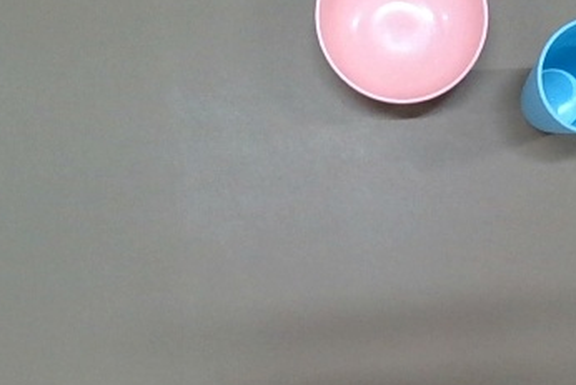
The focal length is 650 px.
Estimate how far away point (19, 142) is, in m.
0.555
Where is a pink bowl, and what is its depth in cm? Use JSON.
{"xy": [403, 15], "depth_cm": 54.3}
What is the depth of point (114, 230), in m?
0.561
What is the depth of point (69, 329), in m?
0.565
